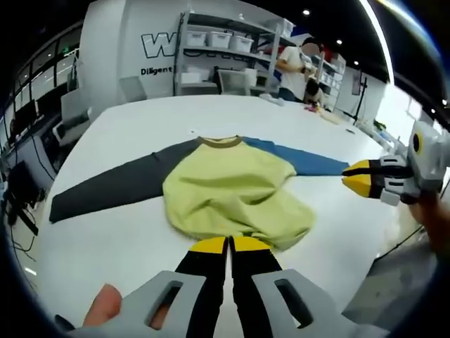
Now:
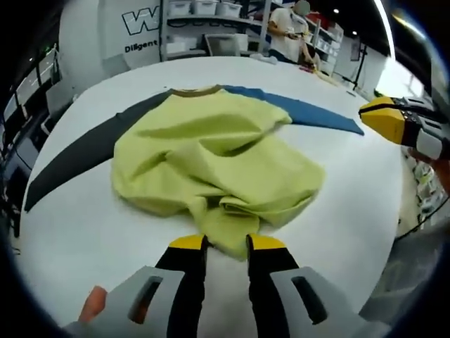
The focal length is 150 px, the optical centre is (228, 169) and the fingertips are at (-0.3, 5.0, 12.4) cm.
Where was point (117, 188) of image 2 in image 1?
[175, 224]
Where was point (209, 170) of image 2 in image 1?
[244, 215]
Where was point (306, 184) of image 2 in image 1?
[302, 224]
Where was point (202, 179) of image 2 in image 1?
[239, 221]
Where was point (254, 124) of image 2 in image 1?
[270, 181]
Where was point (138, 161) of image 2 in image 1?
[190, 205]
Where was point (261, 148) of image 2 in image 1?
[275, 199]
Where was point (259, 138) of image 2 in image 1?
[273, 192]
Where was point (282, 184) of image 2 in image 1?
[287, 224]
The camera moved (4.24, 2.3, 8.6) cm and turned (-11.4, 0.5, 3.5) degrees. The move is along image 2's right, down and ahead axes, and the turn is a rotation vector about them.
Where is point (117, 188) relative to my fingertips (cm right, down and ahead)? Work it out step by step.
Same point in image 1: (175, 224)
Lens distortion: too large to triangulate
Depth ≈ 13.2 cm
Right of the camera ≈ -12.4 cm
Down from the camera ≈ 2.1 cm
From the fingertips = (right, down, depth) - fingertips = (-12.4, 2.1, 13.2) - (-0.3, 5.0, 12.4) = (-12.1, -2.9, 0.8) cm
Between the fingers? no
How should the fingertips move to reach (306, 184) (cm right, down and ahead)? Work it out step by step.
Same point in image 1: (302, 224)
Lens distortion: too large to triangulate
Depth ≈ 14.5 cm
Right of the camera ≈ 8.4 cm
Down from the camera ≈ 1.6 cm
From the fingertips = (right, down, depth) - fingertips = (8.4, 1.6, 14.5) - (-0.3, 5.0, 12.4) = (8.7, -3.4, 2.1) cm
Between the fingers? no
